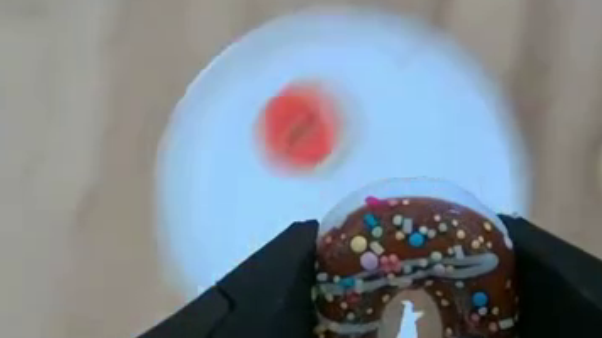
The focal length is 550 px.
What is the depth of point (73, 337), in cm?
32.0
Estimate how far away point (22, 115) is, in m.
0.327
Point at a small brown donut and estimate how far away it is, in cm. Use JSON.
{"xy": [416, 299], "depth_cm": 8.5}
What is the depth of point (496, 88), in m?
0.297
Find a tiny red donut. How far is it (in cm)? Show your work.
Position in the image: (305, 129)
Edge pixels: (275, 97), (325, 159)
Span in pixels = √((325 − 275)² + (159 − 97)²) = 80 px
Actual span ≈ 4.1 cm
Depth = focal length × actual span / span in pixels = 550 × 4.1 / 80 = 28.2 cm
